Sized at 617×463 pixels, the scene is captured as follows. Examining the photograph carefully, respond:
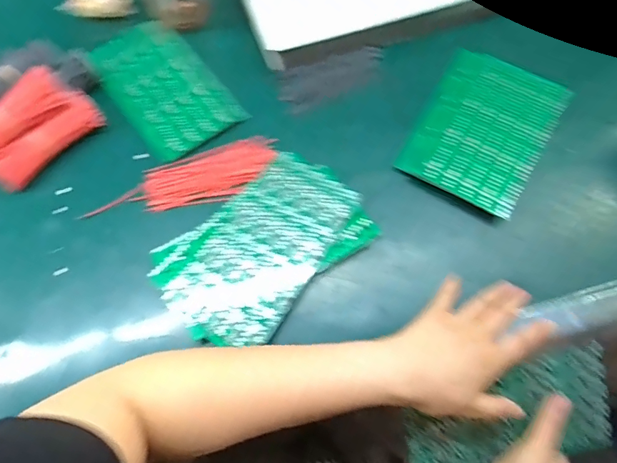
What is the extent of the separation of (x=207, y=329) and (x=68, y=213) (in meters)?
0.198

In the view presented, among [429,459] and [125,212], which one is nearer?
[429,459]

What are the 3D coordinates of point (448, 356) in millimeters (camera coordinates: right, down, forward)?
(114, 101, 363)

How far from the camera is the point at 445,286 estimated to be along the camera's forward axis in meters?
0.414

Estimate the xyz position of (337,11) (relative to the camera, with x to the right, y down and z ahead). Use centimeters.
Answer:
(4.1, -30.8, 62.5)

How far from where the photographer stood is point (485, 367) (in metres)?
0.365

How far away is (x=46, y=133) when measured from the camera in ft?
1.540

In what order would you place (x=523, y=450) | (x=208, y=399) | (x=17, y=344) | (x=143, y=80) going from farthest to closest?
(x=143, y=80) → (x=17, y=344) → (x=523, y=450) → (x=208, y=399)

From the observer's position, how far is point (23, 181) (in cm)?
46.6

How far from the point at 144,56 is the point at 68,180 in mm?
174

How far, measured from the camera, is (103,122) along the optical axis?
494 mm

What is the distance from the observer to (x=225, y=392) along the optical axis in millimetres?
311

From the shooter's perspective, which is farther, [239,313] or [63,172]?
[63,172]

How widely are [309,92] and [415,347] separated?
30.7 cm

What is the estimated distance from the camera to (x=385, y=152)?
49.0 cm

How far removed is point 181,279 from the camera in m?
0.419

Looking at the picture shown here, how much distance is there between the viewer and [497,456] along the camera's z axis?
0.395 meters

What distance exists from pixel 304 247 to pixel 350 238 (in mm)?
46

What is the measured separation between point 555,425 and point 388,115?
1.130 feet

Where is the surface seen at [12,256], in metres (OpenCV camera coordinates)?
(-0.296, 0.025, 0.446)

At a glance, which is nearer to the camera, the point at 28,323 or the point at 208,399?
the point at 208,399

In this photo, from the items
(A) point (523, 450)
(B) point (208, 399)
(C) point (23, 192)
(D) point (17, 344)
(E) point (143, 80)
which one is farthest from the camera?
(E) point (143, 80)

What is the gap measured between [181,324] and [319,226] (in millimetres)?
158
